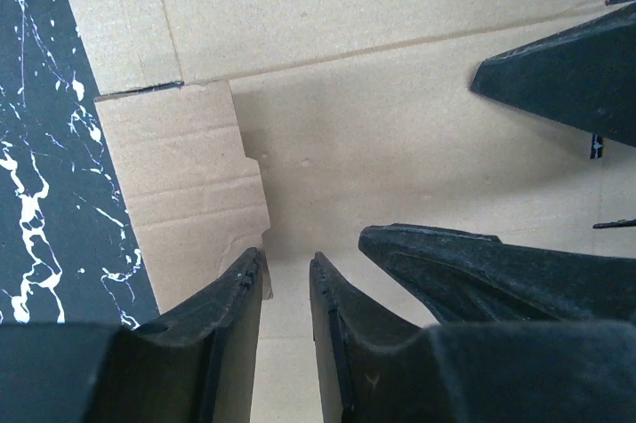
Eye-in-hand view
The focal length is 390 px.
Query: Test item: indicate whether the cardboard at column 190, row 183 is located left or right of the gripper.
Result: left
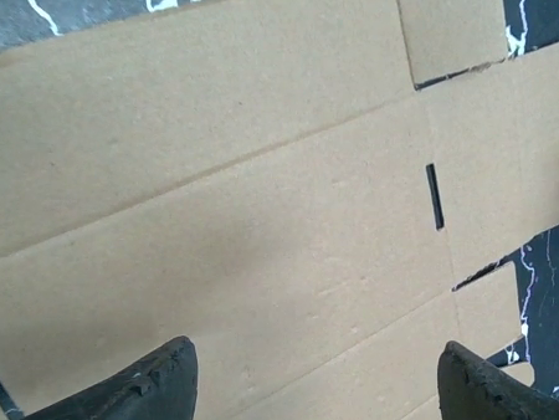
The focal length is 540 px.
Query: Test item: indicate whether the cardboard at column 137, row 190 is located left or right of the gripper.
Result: left
